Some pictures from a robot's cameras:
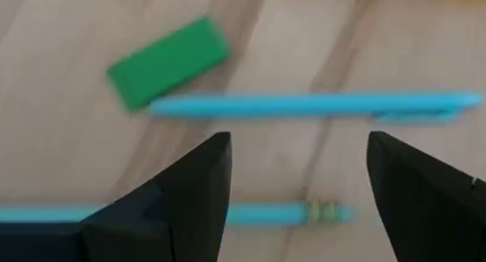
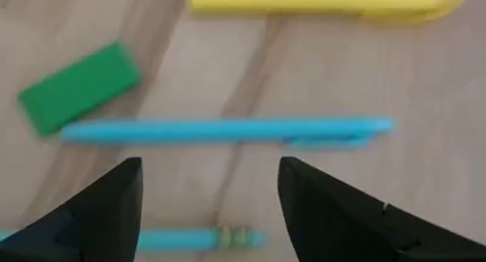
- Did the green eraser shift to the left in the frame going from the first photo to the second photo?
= yes
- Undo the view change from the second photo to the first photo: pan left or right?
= right
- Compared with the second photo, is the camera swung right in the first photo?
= no
